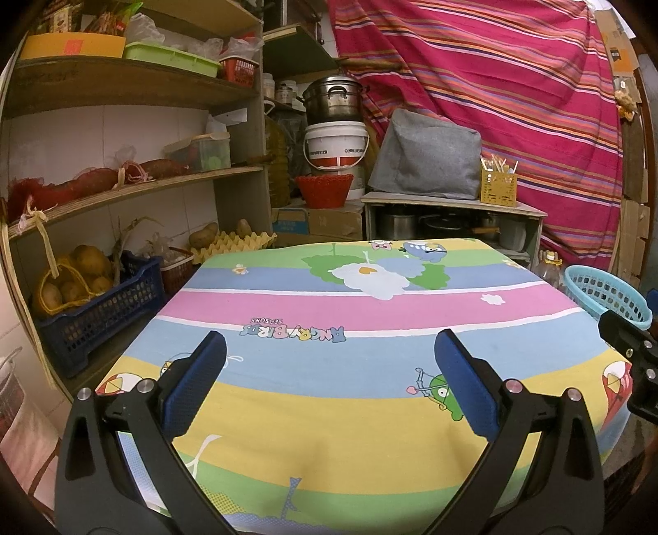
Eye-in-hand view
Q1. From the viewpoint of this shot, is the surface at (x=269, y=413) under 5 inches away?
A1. No

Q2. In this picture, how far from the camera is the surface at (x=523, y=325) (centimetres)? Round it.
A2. That's 27 centimetres.

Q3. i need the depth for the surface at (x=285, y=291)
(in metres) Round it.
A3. About 0.43 metres.

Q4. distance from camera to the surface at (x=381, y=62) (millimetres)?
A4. It's about 1029 millimetres away.

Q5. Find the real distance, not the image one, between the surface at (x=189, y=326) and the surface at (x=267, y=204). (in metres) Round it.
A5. Roughly 0.68 metres.

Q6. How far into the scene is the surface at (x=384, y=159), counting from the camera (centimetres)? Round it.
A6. 107 centimetres.

